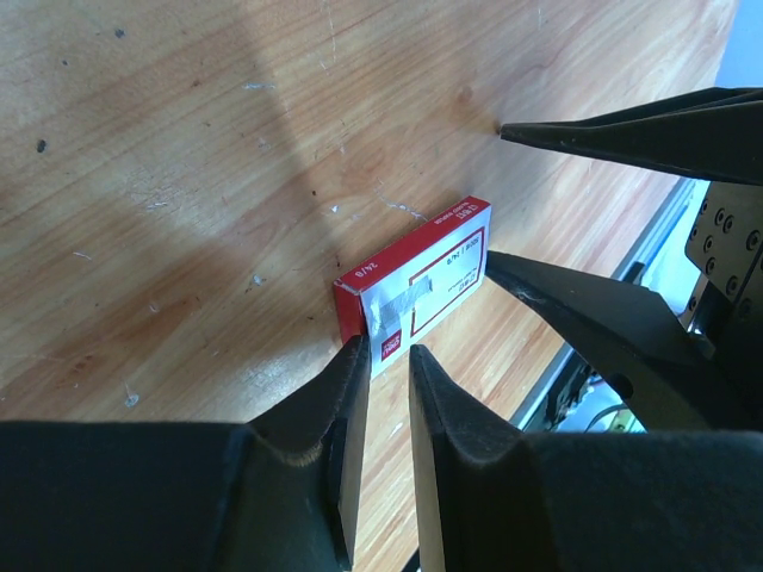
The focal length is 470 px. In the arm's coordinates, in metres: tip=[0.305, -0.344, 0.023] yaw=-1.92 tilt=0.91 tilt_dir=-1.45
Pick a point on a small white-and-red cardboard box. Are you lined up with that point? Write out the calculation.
Small white-and-red cardboard box: pixel (398, 294)
Going straight down, the gripper lands at: (379, 344)
Offset right in the picture ≈ 0.008 m
Offset up in the picture ≈ 0.015 m
Picture right, in the arm's axes = (cos(yaw), sin(yaw)) = (cos(-1.92), sin(-1.92)) = (-0.342, -0.940)
Picture up, in the arm's axes = (-sin(yaw), cos(yaw)) = (0.940, -0.342)
Move = offset right · picture right + offset up · picture up = 0.008 · (-0.342, -0.940) + 0.015 · (0.940, -0.342) = (0.011, -0.013) m
Target = tip + move = (0.305, -0.344) + (0.011, -0.013) = (0.316, -0.357) m
Length of the move = √(0.011² + (-0.013)²) = 0.017 m
Lined up (within 0.02 m)? 0.017 < 0.02, so yes
